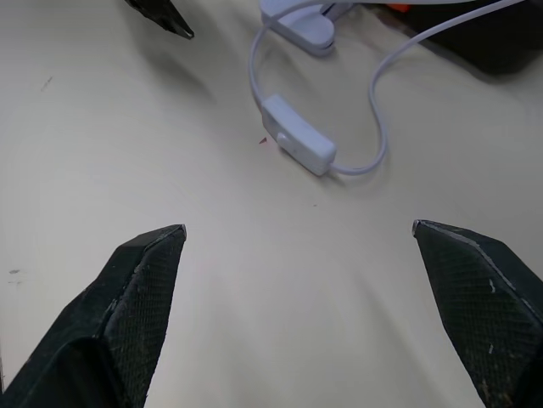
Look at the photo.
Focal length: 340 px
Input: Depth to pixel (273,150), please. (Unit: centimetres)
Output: Estimated at 22.8 cm.
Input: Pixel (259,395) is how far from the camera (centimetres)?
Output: Approximately 15.2 cm.
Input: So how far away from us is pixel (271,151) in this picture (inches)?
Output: It's 9.0 in away.
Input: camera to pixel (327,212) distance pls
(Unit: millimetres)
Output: Its depth is about 211 mm.
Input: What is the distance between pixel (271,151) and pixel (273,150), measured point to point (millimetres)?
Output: About 2 mm, straight-line.
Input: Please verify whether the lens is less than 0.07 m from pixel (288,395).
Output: no
